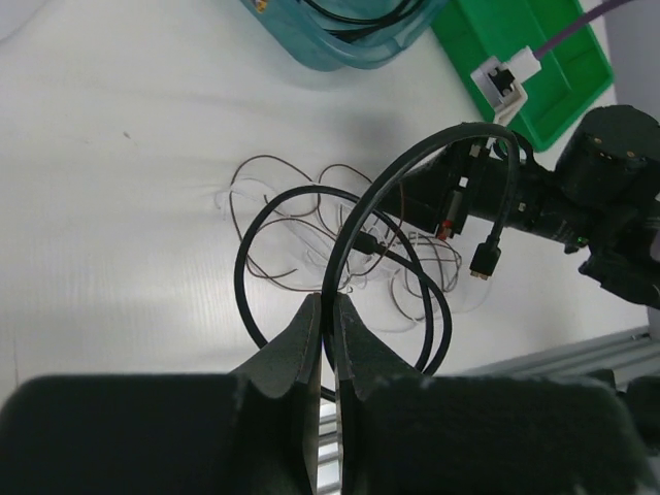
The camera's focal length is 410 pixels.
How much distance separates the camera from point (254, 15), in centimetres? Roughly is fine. 42 centimetres
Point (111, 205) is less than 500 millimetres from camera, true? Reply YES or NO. YES
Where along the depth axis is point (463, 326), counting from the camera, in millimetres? 511 millimetres
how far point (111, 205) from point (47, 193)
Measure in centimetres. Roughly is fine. 5 centimetres
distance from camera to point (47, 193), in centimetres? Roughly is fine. 33 centimetres
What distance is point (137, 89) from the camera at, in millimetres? 365 millimetres
